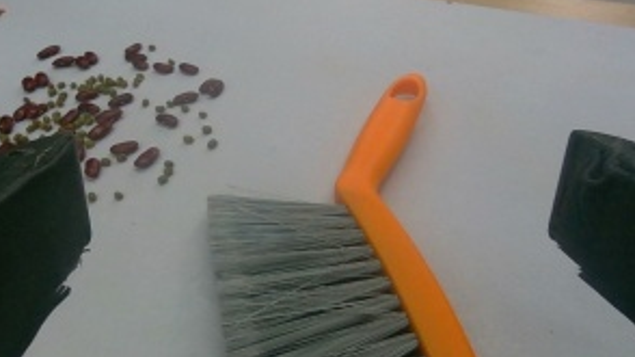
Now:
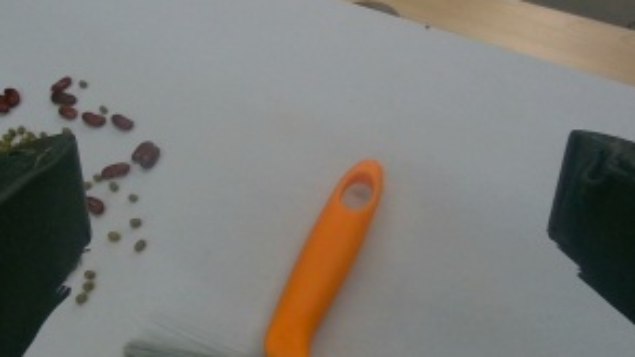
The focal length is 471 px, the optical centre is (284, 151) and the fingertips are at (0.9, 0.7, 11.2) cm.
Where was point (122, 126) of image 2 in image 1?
[188, 71]
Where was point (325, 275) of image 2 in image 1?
[385, 142]
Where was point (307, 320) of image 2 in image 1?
[376, 173]
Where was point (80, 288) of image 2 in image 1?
[161, 174]
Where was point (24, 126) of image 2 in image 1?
[103, 74]
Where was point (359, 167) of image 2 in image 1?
[405, 76]
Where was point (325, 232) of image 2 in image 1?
[381, 114]
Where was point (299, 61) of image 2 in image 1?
[338, 26]
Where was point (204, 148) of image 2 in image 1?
[262, 81]
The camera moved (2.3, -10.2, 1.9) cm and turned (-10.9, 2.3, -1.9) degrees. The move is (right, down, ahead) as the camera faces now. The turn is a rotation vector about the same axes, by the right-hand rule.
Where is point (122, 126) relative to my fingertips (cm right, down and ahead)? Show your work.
In image 1: (188, 71)
Lens distortion: small
With the camera's turn undone = (188, 71) rotated by (10.9, -2.3, 1.9) degrees = (167, -30)
Disparity in y = -30 − 126 = -156 px
Pixels from centre = -30 − 151 = -181 px
Depth = (focal length × move down − pixels from centre × move ahead) ÷ disparity = (471 × (-10.2) − (-181) × 1.9) ÷ (-156) = (-4804.2 − (-343.9)) ÷ (-156) = -4460.3 ÷ (-156) = 28.6 cm
Right of the camera = (x − centre x) × depth ÷ focal length = (122 − 284) × 28.6 ÷ 471 = -9.8 cm
Down from the camera = (y − centre y) × depth ÷ focal length = (126 − 151) × 28.6 ÷ 471 = -1.5 cm
Offset = (right, down, depth) − fingertips = (-9.8, -1.5, 28.6) − (0.9, 0.7, 11.2) = (-10.7, -2.2, 17.4) cm
Is that point where the fingertips would close? no
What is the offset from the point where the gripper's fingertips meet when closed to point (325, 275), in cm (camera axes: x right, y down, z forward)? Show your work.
In image 1: (385, 142)
Lens distortion: small
With the camera's turn undone = (385, 142) rotated by (10.9, -2.3, 1.9) degrees = (369, 54)
Disparity in y = 54 − 275 = -221 px
Pixels from centre = 54 − 151 = -97 px
Depth = (focal length × move down − pixels from centre × move ahead) ÷ disparity = (471 × (-10.2) − (-97) × 1.9) ÷ (-221) = (-4804.2 − (-184.3)) ÷ (-221) = -4619.9 ÷ (-221) = 20.9 cm
Right of the camera = (x − centre x) × depth ÷ focal length = (325 − 284) × 20.9 ÷ 471 = 1.8 cm
Down from the camera = (y − centre y) × depth ÷ focal length = (275 − 151) × 20.9 ÷ 471 = 5.5 cm
Offset = (right, down, depth) − fingertips = (1.8, 5.5, 20.9) − (0.9, 0.7, 11.2) = (0.9, 4.8, 9.7) cm
Is that point where the fingertips would close? no
